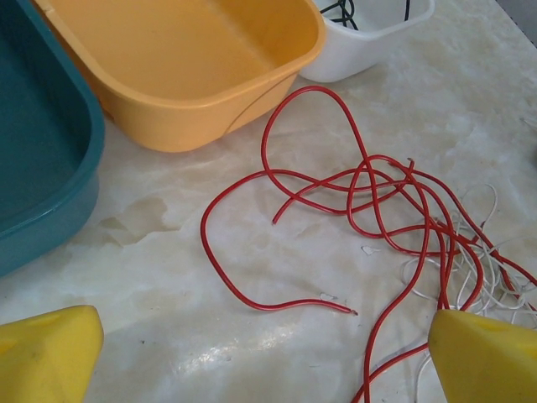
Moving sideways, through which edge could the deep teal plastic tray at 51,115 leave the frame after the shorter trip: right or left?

left

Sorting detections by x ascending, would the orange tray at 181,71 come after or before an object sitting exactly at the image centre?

before

